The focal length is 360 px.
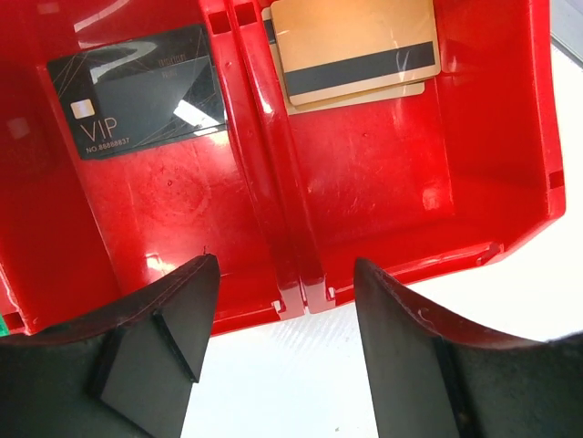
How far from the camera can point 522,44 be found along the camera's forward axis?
0.14 m

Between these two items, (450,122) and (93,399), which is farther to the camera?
(450,122)

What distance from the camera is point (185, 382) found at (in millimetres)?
108

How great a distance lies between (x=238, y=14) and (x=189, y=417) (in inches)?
9.97

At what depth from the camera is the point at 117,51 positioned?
19.3 centimetres

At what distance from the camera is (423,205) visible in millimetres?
227

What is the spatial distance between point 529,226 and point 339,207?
102 millimetres

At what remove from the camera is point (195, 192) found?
0.22 m

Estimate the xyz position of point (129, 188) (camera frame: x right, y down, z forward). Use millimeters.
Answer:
(-99, -20, 212)

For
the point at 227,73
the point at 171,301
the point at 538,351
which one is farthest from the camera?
the point at 227,73

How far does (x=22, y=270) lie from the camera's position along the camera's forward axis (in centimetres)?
14.9

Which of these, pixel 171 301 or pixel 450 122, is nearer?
pixel 171 301

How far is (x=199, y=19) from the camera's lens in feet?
0.63

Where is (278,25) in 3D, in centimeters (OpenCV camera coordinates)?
(-0.9, -10.5, 18.9)

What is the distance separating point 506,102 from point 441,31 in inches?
2.42

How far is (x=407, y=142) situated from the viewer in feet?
0.71

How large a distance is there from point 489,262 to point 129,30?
0.23 meters

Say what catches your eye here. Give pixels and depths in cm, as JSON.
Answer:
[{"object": "black VIP card", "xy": [138, 89], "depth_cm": 19.8}]
